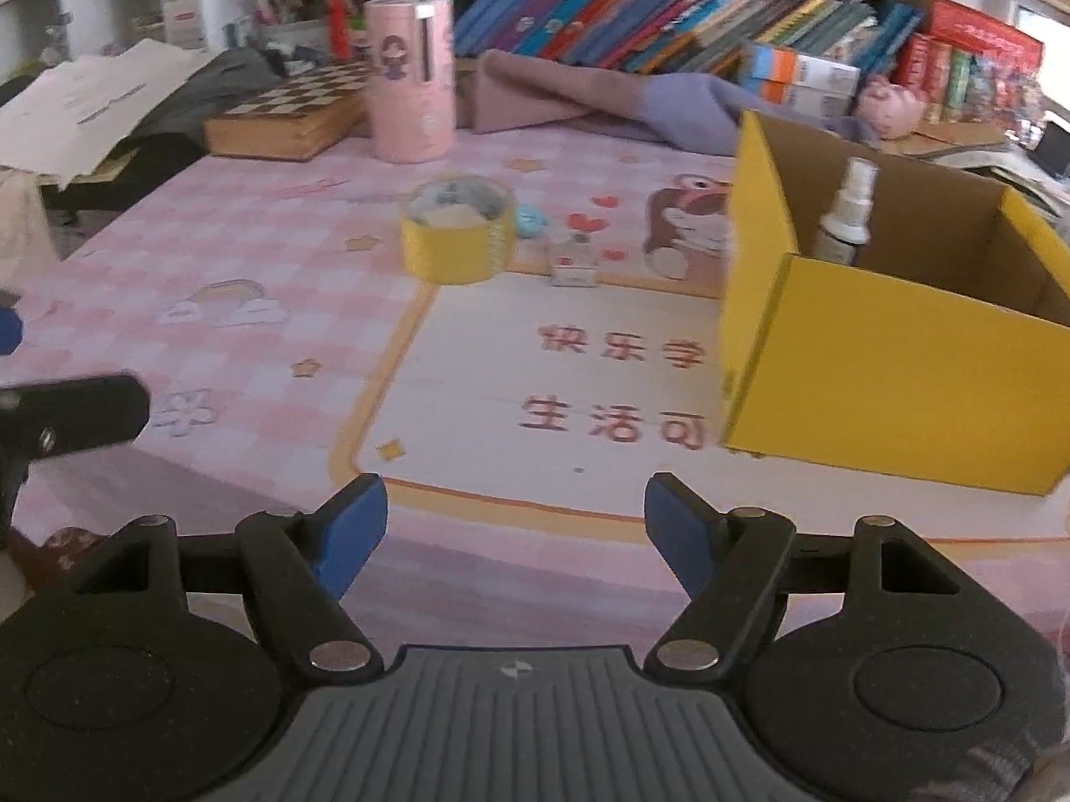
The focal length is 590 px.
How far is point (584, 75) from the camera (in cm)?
61.7
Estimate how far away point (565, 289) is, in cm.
39.9
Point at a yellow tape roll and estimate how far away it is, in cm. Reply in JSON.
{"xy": [442, 253], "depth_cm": 38.8}
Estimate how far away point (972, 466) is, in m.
0.253
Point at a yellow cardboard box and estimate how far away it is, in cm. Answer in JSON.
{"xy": [969, 354], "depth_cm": 21.6}
